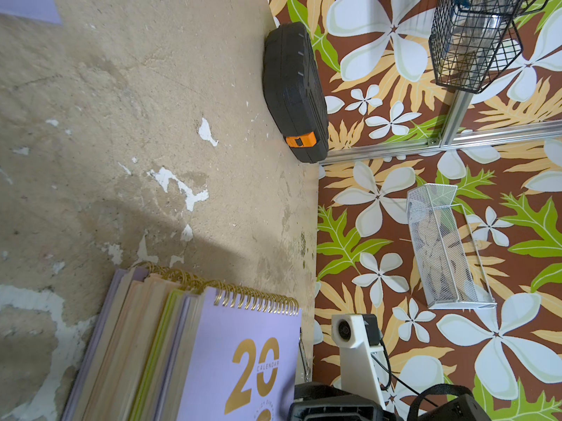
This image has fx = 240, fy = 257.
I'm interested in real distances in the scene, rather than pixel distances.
distance from point (x=177, y=166) to point (x=293, y=238) is roughly 0.33 m
Seen from the camera, point (x=24, y=300) lies at a depth of 0.10 m.
Looking through the camera, point (x=165, y=165) is about 0.18 m away.
The image puts point (x=333, y=217) at a depth of 0.80 m.
The 3D distance between point (x=333, y=217) and point (x=442, y=112) comes to 0.41 m.
The depth of point (x=442, y=112) is 0.66 m.
Of point (x=293, y=238) and point (x=404, y=390), the one farther from the camera is point (x=404, y=390).
From the viewpoint of this photo, point (x=177, y=166) is 0.19 m away.
